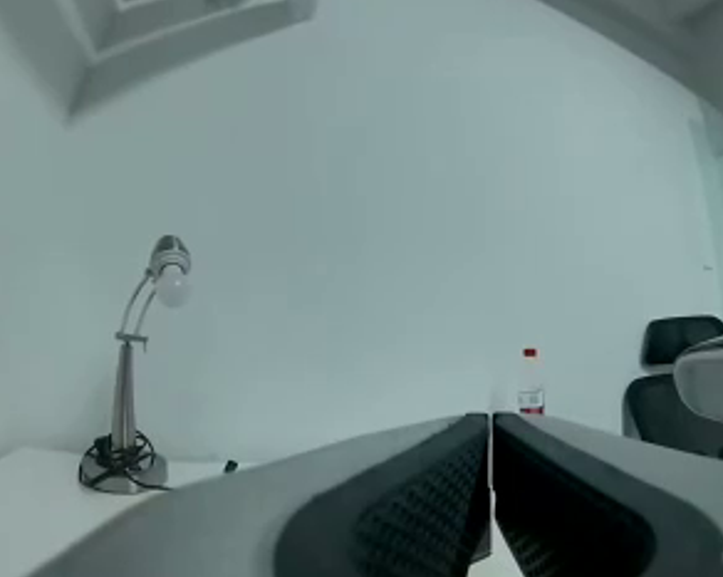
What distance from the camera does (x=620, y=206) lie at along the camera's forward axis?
44.72 inches

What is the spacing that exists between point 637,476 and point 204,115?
1.041 metres

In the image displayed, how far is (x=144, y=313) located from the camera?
2.657ft

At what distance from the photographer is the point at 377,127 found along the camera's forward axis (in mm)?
968

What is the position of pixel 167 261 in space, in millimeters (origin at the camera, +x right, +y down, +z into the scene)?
(-285, -34, 556)

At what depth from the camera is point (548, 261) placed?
1.032 metres

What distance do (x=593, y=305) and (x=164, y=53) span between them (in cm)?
145.0

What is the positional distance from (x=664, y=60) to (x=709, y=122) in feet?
1.877

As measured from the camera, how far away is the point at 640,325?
1091 mm

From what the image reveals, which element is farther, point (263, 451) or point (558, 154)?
point (558, 154)

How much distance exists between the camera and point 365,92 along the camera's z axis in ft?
3.194

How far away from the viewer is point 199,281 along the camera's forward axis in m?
0.849

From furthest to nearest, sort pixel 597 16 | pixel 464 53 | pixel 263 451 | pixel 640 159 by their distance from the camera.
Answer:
pixel 597 16, pixel 640 159, pixel 464 53, pixel 263 451

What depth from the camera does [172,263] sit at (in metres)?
0.559

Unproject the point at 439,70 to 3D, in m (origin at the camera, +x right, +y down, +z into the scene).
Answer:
(0.210, -0.679, 1.033)

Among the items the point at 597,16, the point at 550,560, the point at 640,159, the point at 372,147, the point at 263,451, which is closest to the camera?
the point at 550,560

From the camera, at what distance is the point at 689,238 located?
1222 mm

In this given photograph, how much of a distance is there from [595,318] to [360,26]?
119.7cm

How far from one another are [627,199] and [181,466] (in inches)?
62.25

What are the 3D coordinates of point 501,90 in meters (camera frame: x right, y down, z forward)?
(0.437, -0.666, 1.077)

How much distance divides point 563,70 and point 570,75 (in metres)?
0.040

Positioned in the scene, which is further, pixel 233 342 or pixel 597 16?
pixel 597 16

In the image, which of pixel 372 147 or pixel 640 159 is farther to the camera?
pixel 640 159
